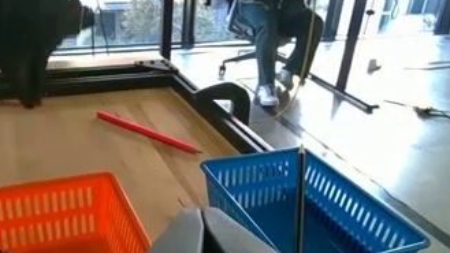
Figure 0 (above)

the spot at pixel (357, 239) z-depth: 0.380 m
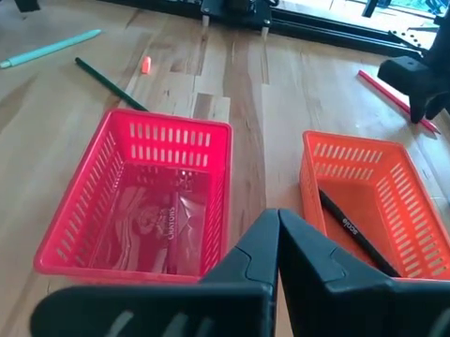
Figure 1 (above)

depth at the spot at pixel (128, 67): 0.425 m
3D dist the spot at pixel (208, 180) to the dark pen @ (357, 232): 0.155 m
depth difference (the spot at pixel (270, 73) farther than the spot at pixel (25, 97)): 0.109 m
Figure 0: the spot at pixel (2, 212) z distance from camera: 0.322 m
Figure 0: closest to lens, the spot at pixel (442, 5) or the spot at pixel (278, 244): the spot at pixel (278, 244)
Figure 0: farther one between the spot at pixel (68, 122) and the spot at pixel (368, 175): the spot at pixel (368, 175)
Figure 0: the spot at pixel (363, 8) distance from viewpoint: 3.196 m
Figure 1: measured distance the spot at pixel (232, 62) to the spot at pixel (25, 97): 0.274 m
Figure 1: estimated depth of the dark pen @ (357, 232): 0.281 m
